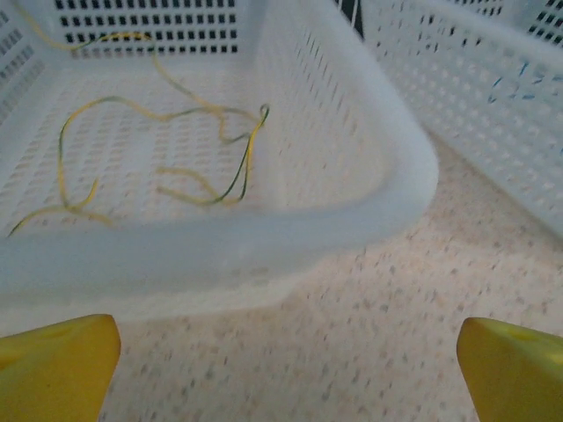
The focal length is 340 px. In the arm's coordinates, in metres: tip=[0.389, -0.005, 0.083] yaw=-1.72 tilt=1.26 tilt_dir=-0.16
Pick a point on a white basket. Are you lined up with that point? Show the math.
White basket: pixel (479, 78)
Going straight down, the gripper lands at: (279, 412)
Gap right in the picture: about 0.120 m
Gap up in the picture: about 0.168 m
Picture right, in the arm's axes = (cos(yaw), sin(yaw)) = (cos(-1.72), sin(-1.72)) = (-0.149, -0.989)
Picture up, in the arm's axes = (-sin(yaw), cos(yaw)) = (0.989, -0.149)
Move = gap right * picture right + gap up * picture up = 0.120 * (-0.149, -0.989) + 0.168 * (0.989, -0.149) = (0.148, -0.144) m
New position = tip + move = (0.389, -0.005) + (0.148, -0.144) = (0.537, -0.149) m
Distance to move = sqrt(0.148^2 + (-0.144)^2) = 0.206 m
Lined up (within 0.02 m)? 0.206 >= 0.02, so no
